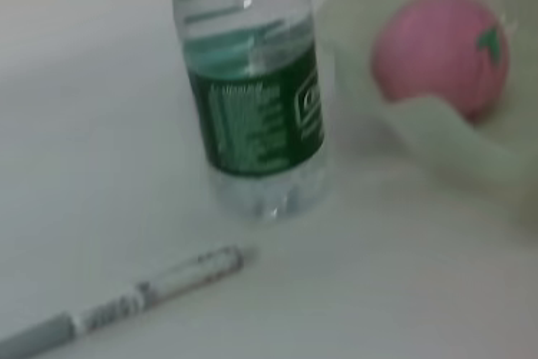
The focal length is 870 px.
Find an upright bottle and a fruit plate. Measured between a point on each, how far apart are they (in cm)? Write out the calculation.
Upright bottle: at (251, 89), depth ≈ 38.2 cm
Fruit plate: at (497, 158), depth ≈ 36.9 cm
Gap across the image ≈ 10.7 cm
Depth gap = 38.2 - 36.9 = 1.3 cm
Straight-line distance = sqrt(gap across the image^2 + depth gap^2) = sqrt(10.7^2 + 1.3^2) = 10.8 cm
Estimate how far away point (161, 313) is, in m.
0.401
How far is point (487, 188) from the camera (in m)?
0.416
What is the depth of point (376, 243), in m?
0.404
